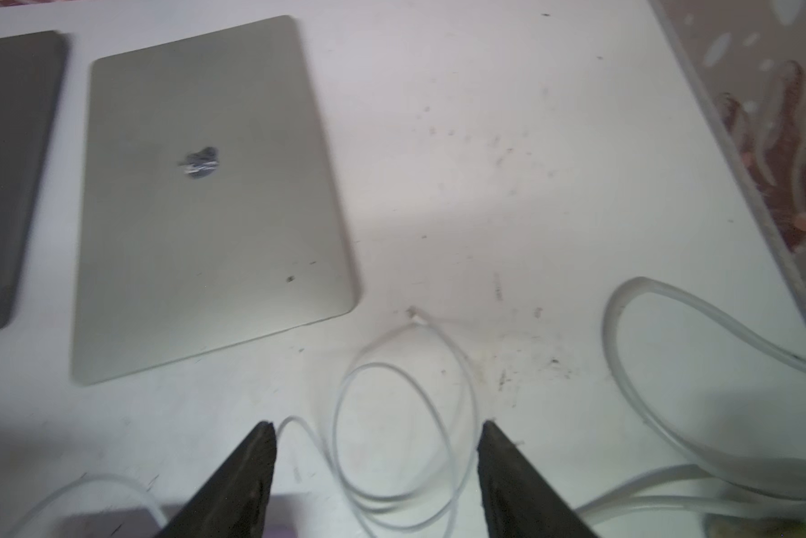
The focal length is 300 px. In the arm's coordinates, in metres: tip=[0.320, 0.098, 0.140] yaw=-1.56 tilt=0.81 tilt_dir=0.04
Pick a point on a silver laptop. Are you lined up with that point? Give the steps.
Silver laptop: at (213, 248)
Spot straight below the gripper: (378, 407)
Error right in the picture ≈ -0.134 m
Error up in the picture ≈ 0.110 m
Picture right, in the arm's axes = (cos(yaw), sin(yaw)) = (cos(-1.56), sin(-1.56)) = (0.011, -1.000)
Picture up, in the arm's axes = (-sin(yaw), cos(yaw)) = (1.000, 0.011)
Move = error right · picture right + error up · picture up = -0.134 · (0.011, -1.000) + 0.110 · (1.000, 0.011) = (0.109, 0.135) m
Target = tip + move = (0.320, 0.098) + (0.109, 0.135) = (0.429, 0.233) m
Distance to move = √(0.109² + 0.135²) = 0.174 m
Lined up (within 0.02 m)? 0.174 ≥ 0.02, so no
